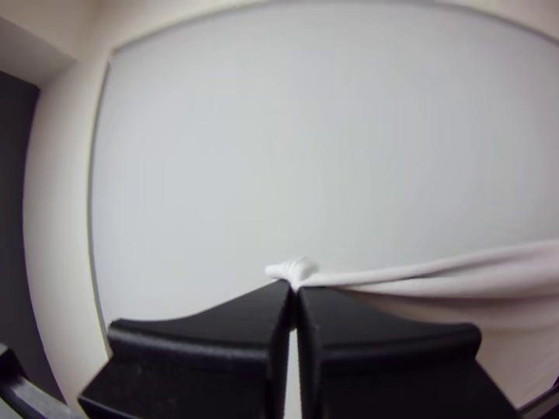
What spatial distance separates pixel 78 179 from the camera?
1.881 feet

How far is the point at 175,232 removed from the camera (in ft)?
1.603

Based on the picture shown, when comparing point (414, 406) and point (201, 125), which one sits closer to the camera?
point (414, 406)

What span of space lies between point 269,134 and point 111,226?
0.418 meters

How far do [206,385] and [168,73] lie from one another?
626 millimetres

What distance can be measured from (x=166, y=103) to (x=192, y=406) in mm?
584

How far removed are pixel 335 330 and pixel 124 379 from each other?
4.1 cm

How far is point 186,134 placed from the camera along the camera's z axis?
0.488 meters

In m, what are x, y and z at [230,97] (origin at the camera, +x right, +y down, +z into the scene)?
(-0.094, -0.211, 0.469)

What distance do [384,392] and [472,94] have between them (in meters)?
0.529

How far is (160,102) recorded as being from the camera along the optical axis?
50.9 cm

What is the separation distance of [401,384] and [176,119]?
55.7 centimetres

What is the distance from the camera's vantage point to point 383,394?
3.3 centimetres

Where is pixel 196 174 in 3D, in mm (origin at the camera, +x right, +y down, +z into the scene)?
(-154, -66, 480)

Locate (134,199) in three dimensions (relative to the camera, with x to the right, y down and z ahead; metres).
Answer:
(-0.311, -0.021, 0.517)

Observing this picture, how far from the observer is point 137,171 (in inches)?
20.33

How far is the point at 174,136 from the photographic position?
19.52 inches

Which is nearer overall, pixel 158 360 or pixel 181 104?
pixel 158 360

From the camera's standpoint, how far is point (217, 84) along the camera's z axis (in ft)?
1.568

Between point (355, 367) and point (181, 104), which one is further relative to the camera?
point (181, 104)

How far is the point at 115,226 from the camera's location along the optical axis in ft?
1.744
